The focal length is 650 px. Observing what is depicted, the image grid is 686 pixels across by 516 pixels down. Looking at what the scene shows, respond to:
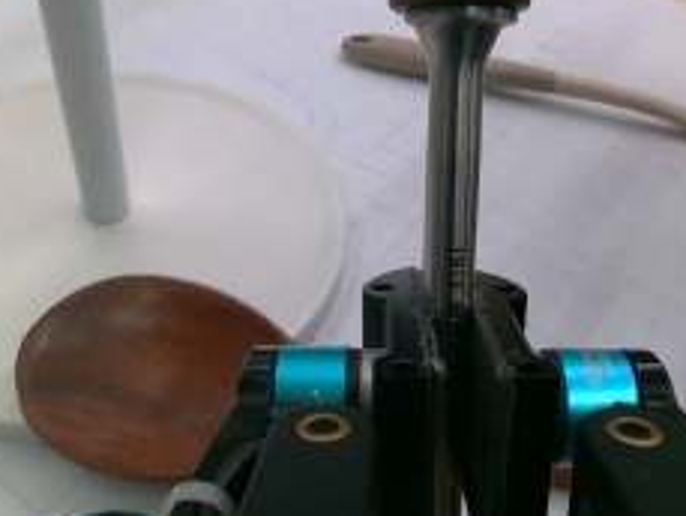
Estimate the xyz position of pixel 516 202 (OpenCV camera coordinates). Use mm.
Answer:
(91, -29, 339)

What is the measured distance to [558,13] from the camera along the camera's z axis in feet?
1.605

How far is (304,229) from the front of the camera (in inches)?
11.59

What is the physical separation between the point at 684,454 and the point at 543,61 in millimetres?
418

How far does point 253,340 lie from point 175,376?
0.029 meters

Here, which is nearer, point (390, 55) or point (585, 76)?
point (390, 55)

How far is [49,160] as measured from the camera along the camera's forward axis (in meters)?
0.305

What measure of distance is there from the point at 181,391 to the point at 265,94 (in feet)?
0.676

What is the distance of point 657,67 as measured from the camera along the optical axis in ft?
1.487

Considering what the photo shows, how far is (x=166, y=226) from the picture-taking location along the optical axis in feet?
0.938

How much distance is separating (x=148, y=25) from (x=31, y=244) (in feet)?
0.639

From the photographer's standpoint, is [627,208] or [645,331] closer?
[645,331]

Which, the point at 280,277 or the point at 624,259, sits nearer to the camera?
the point at 280,277

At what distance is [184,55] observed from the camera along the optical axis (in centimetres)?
39.2

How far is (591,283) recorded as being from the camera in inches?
12.02

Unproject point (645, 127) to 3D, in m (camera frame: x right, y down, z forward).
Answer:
(0.189, -0.081, 0.401)

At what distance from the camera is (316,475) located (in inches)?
2.44

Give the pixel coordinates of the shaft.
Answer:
(450,190)
